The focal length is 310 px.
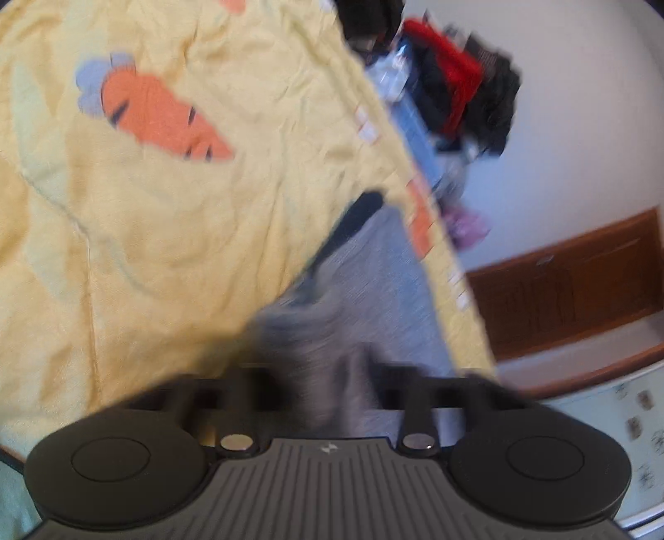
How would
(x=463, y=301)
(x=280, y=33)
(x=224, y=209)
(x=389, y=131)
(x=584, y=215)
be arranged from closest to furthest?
1. (x=224, y=209)
2. (x=280, y=33)
3. (x=389, y=131)
4. (x=463, y=301)
5. (x=584, y=215)

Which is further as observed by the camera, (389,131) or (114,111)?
(389,131)

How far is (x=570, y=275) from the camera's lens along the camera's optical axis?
6.368ft

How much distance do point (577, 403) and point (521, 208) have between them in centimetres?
147.0

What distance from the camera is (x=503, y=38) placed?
147.0 cm

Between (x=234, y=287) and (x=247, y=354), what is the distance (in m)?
0.031

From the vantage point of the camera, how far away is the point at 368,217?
9.01 inches

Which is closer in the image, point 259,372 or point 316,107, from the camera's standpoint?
point 259,372

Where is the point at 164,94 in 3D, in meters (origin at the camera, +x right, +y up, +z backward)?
(-0.086, 0.095, -0.125)

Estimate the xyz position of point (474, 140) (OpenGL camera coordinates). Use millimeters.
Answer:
(853, 809, -1562)

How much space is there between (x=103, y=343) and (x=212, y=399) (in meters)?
0.044

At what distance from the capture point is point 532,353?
2335 mm

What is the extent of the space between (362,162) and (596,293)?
2.694 meters

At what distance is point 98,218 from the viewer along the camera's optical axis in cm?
9.0

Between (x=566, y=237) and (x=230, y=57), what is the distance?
256.4cm

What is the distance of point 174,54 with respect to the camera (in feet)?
0.435

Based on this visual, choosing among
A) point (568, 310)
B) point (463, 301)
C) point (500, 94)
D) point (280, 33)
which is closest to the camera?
point (280, 33)

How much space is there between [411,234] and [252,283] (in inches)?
11.05

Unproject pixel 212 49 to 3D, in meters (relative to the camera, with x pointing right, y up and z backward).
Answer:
(-0.081, 0.159, -0.163)

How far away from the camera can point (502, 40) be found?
1.485 m

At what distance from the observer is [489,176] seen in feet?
6.505

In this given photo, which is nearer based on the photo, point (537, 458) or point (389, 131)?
point (537, 458)

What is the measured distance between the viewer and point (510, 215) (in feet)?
6.656
